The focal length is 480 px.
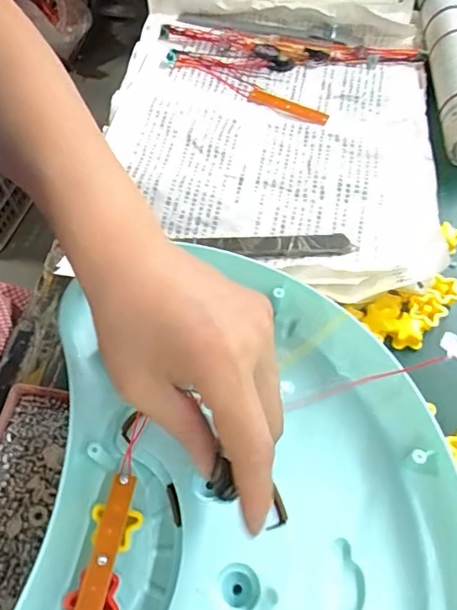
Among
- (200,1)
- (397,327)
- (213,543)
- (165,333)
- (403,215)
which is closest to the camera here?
(165,333)

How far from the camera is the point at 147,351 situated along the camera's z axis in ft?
0.645

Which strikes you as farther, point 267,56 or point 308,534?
point 267,56

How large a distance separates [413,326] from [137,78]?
34.4 centimetres

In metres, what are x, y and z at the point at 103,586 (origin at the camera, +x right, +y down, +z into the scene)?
(-0.061, 0.136, 0.243)

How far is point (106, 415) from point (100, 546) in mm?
64

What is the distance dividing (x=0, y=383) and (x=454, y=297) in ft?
1.066

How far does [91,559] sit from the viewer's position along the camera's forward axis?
248 mm

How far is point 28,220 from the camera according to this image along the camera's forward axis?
1258 millimetres

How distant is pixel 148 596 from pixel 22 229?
117.5cm

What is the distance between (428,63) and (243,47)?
0.188 metres

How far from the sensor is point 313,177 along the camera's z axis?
402 millimetres

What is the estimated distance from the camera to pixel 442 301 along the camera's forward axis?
0.349 meters

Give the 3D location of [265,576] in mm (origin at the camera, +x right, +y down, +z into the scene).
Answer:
(18, 129, 239)

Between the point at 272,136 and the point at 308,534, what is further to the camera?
the point at 272,136

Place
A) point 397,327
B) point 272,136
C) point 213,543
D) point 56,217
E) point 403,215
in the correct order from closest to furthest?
point 56,217
point 213,543
point 397,327
point 403,215
point 272,136

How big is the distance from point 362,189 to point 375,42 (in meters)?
0.223

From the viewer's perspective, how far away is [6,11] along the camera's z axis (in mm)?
256

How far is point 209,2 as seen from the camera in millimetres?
520

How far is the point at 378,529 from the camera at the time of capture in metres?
0.248

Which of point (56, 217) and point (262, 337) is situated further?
point (56, 217)

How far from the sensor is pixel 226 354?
0.606 ft

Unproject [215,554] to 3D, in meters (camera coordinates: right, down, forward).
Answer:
(-0.007, 0.123, 0.246)
